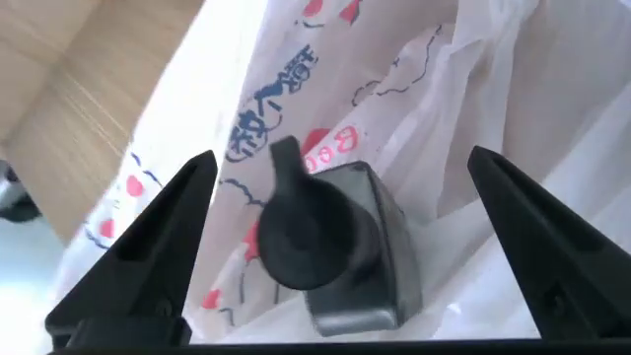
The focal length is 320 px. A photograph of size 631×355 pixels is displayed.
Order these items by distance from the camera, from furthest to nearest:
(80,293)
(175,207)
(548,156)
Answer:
(548,156), (175,207), (80,293)

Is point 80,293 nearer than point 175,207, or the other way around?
point 80,293

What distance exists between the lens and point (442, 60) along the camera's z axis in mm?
184

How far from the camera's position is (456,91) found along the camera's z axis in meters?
0.181

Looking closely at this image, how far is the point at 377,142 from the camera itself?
0.192 m

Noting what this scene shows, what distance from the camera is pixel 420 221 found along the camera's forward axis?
0.610ft

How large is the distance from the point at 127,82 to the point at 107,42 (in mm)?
72

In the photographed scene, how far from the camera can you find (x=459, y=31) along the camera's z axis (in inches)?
7.15

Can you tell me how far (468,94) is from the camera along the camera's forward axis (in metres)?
0.180

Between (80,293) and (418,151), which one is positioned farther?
(418,151)

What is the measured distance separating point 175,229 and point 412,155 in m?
0.140

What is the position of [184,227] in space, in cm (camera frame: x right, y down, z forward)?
(-3.8, 1.5, 9.4)

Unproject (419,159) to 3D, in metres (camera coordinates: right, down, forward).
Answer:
(0.061, -0.009, 0.186)

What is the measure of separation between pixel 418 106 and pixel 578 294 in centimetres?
13.3

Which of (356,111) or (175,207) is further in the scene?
(356,111)

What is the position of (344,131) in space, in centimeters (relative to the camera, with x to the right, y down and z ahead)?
(1.8, -2.6, 19.2)

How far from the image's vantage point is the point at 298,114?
0.221 metres

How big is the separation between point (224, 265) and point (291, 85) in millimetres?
129

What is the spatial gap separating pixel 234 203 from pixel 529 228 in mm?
176

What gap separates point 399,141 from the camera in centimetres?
19.1

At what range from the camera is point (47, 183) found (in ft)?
1.032

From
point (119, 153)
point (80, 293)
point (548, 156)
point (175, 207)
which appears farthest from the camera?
point (119, 153)

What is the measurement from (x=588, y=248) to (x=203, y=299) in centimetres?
20.3
